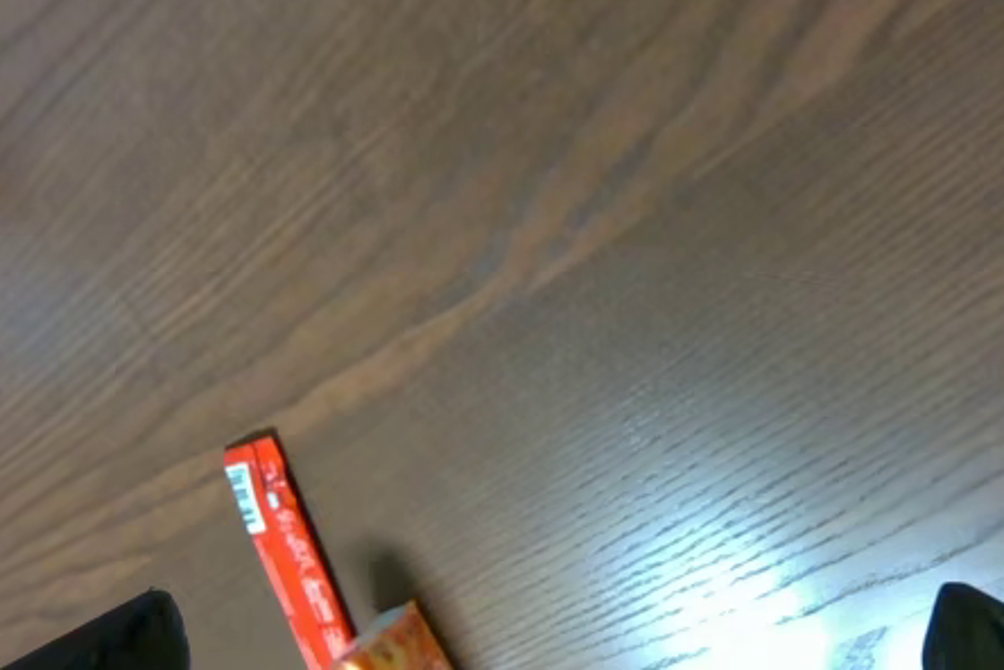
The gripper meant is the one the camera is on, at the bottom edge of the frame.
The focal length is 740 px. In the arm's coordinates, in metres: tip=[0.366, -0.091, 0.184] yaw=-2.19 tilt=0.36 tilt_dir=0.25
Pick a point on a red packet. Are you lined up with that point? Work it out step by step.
Red packet: at (274, 517)
Going straight down, the gripper lands at: (688, 382)
Error right in the image ≈ -0.184 m
Error up in the image ≈ -0.075 m
Image right, in the arm's axes = (cos(yaw), sin(yaw)) = (cos(-2.19), sin(-2.19)) = (-0.580, -0.814)
Image up, in the arm's axes = (-sin(yaw), cos(yaw)) = (0.814, -0.580)
Move = error right × image right + error up × image up = -0.184 × (-0.580, -0.814) + (-0.075) × (0.814, -0.580) = (0.046, 0.193) m
Goal = tip + move = (0.366, -0.091) + (0.046, 0.193) = (0.412, 0.102) m
Length of the move = √(0.046² + 0.193²) = 0.198 m
Lined up (within 0.02 m)? 0.198 ≥ 0.02, so no
